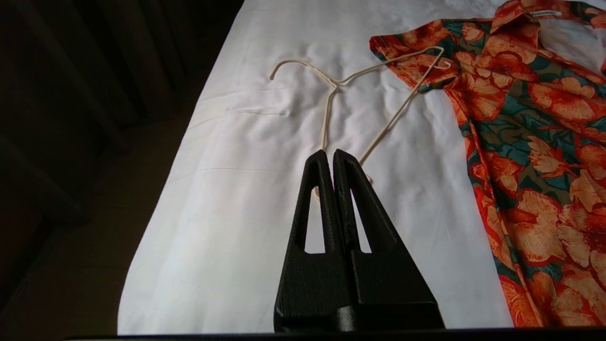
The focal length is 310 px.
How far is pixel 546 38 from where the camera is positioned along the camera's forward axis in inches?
22.98

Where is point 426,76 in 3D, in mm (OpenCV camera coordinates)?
(207, -167, 508)

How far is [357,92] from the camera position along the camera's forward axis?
483 mm

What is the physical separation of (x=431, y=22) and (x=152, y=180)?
3.079ft

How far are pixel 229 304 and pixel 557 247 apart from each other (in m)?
0.337

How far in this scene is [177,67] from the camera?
4.513ft

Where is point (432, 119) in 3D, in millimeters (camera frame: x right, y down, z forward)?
(191, -84, 448)

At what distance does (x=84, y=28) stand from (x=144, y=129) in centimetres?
40.1

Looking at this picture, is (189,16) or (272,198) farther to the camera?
(189,16)

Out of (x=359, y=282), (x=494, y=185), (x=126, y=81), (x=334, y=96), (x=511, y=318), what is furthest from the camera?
(x=126, y=81)

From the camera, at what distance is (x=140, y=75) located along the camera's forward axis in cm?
111.3

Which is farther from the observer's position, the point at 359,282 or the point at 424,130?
the point at 424,130

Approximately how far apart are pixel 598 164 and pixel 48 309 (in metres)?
1.115

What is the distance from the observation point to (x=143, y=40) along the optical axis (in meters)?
1.035

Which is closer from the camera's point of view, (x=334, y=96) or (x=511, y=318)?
(x=511, y=318)

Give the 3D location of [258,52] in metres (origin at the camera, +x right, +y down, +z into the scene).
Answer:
(-0.079, -0.219, 0.540)

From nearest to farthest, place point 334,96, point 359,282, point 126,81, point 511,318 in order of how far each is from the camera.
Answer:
point 359,282 → point 511,318 → point 334,96 → point 126,81

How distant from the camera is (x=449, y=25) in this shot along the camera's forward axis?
23.73 inches

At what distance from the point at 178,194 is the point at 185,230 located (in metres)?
0.052

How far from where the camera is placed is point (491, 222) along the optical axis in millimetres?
323

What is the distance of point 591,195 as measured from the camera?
1.142ft

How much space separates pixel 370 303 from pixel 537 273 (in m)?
0.318

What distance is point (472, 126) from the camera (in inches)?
16.26
